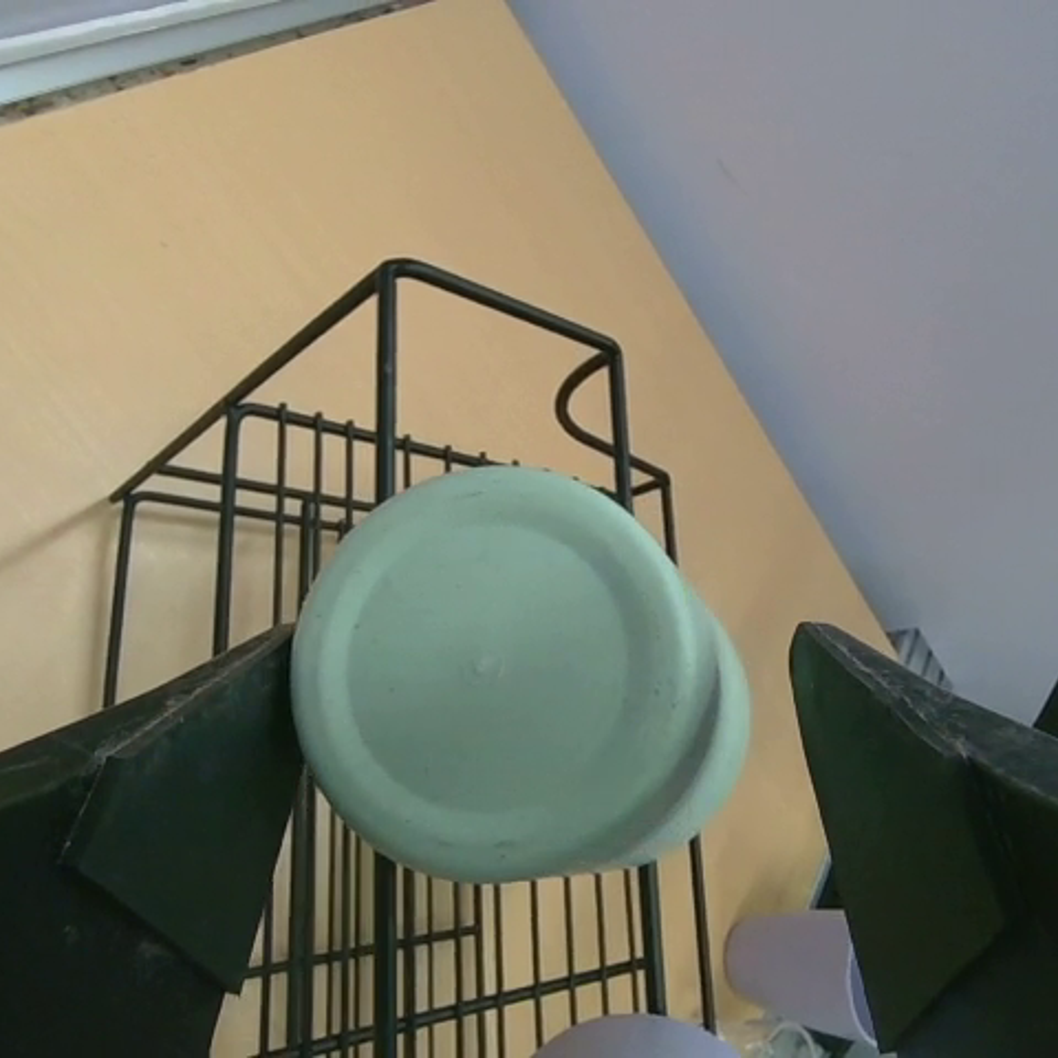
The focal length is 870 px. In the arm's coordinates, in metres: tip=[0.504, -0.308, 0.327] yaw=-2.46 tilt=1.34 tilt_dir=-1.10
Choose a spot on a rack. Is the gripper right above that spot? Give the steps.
Rack: at (384, 959)
Spot straight below the gripper: (554, 635)
Gap right in the picture ~ 0.011 m, ignoring height (the point only appears left of the landing spot because of the viewpoint)
Gap up in the picture ~ -0.055 m
Picture right, in the arm's axes = (cos(yaw), sin(yaw)) = (cos(-2.46), sin(-2.46)) = (-0.777, -0.630)
Picture up, in the arm's axes = (-sin(yaw), cos(yaw)) = (0.630, -0.777)
Move = gap right * picture right + gap up * picture up = 0.011 * (-0.777, -0.630) + (-0.055) * (0.630, -0.777) = (-0.043, 0.036) m
Target = tip + move = (0.504, -0.308) + (-0.043, 0.036) = (0.461, -0.272) m
Distance to move = sqrt((-0.043)**2 + 0.036**2) = 0.056 m
Lined up (within 0.02 m)? 0.056 >= 0.02, so no
